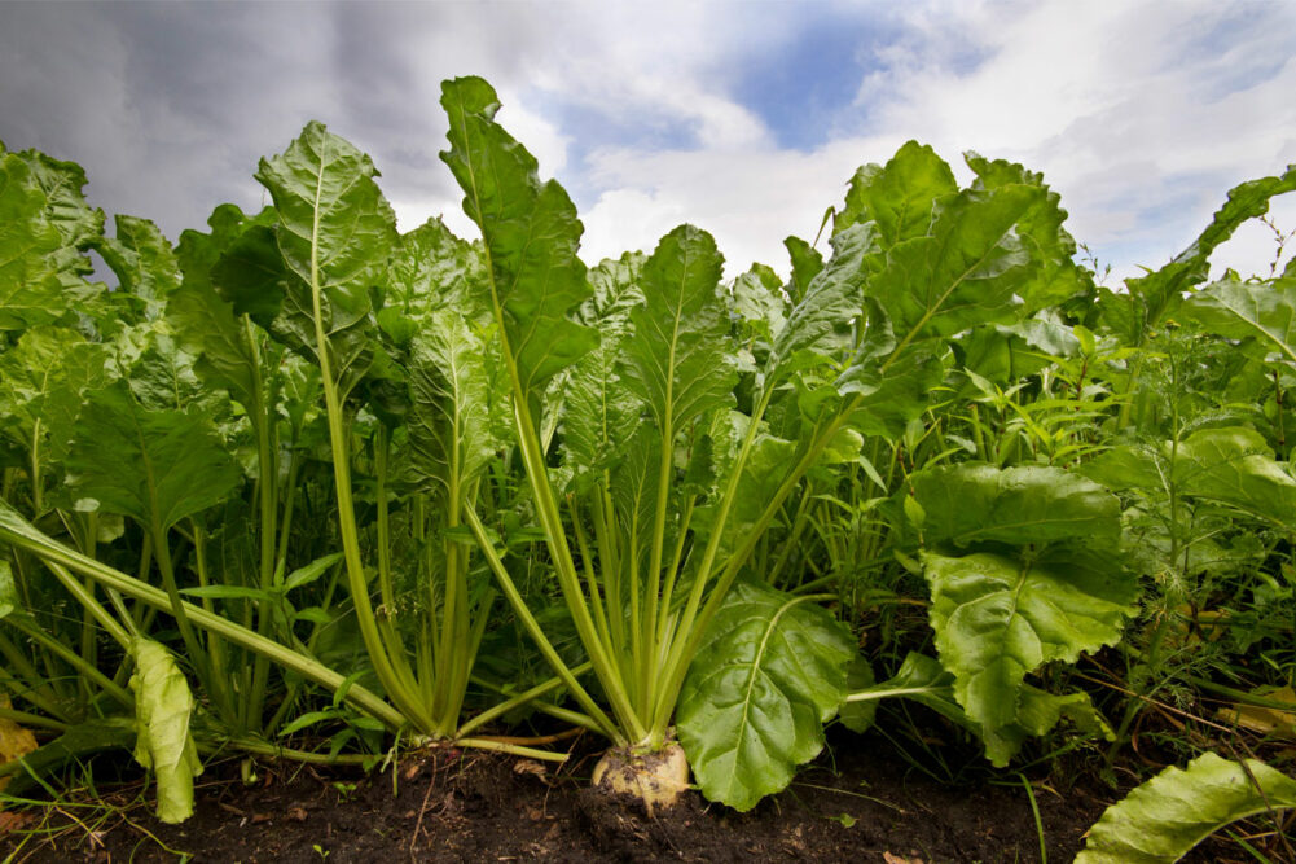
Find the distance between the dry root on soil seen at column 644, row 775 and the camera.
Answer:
33.7 in
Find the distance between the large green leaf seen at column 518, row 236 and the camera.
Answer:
32.4 in
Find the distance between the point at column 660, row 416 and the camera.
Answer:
36.3 in
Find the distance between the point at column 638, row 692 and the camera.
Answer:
36.2 in
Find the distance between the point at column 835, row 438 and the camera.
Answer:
37.1 in
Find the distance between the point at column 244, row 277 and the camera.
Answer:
34.0 in
